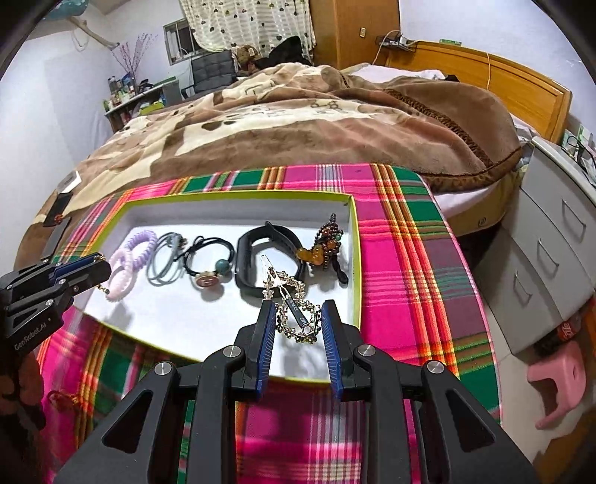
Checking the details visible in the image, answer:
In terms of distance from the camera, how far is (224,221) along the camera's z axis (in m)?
0.231

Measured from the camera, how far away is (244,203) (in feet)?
0.711

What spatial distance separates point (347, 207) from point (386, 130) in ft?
1.470

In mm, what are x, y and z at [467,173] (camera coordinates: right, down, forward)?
(403, -180, 406)

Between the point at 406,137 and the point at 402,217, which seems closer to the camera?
the point at 402,217

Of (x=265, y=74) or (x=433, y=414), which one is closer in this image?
(x=433, y=414)

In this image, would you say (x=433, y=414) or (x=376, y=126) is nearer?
(x=433, y=414)

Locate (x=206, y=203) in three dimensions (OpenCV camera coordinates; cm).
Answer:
(-9.4, -4.8, 22.4)

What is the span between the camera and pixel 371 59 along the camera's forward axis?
4.103 feet

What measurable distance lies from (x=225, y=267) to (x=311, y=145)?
1.336 feet

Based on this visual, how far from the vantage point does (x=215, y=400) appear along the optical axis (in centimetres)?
5.1

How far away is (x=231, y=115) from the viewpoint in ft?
2.244

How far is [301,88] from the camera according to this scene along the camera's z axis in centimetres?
79.7

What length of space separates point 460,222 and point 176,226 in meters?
0.624

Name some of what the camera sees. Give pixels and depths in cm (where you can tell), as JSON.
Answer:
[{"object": "gold beaded hair clip", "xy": [294, 309], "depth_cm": 12.5}, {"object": "black beaded elastic", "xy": [211, 260]}, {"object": "pink stool", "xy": [559, 384]}, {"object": "plaid cloth", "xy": [402, 260], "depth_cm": 18.0}, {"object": "black wristband", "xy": [261, 260], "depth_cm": 19.2}, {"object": "amber bead charm", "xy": [324, 249], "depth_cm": 16.6}]

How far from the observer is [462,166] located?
41.1 cm

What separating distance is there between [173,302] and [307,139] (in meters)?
0.468

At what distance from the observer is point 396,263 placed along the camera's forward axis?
180 mm
